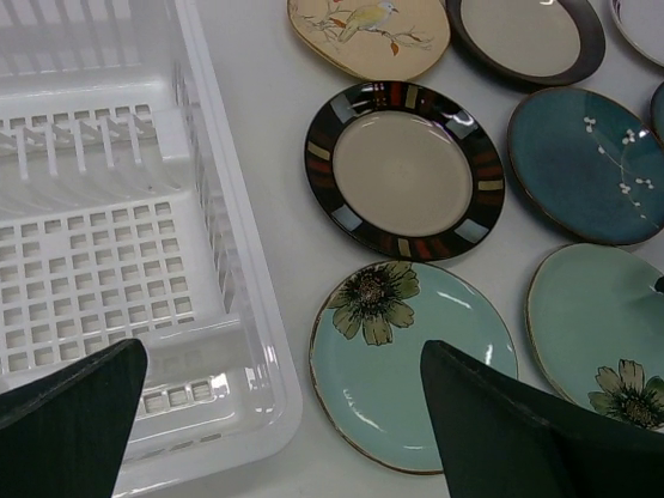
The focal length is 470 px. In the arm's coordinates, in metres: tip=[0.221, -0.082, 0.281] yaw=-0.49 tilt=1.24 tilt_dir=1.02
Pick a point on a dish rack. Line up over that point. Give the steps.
Dish rack: pixel (87, 224)
Spot straight below the gripper: (239, 422)
Offset right in the image ≈ -0.149 m
Offset up in the image ≈ 0.175 m
Image right, in the arm's axes = (cos(yaw), sin(yaw)) = (cos(-0.49), sin(-0.49)) = (0.882, -0.471)
Image up, in the arm's axes = (-sin(yaw), cos(yaw)) = (0.471, 0.882)
Move = offset right × image right + offset up × image up = -0.149 × (0.882, -0.471) + 0.175 × (0.471, 0.882) = (-0.049, 0.225) m
Goal = tip + move = (0.221, -0.082) + (-0.049, 0.225) = (0.172, 0.143) m
Length of the move = √((-0.049)² + 0.225²) = 0.230 m
Lined up to begin with (within 0.02 m)? 0.230 ≥ 0.02, so no
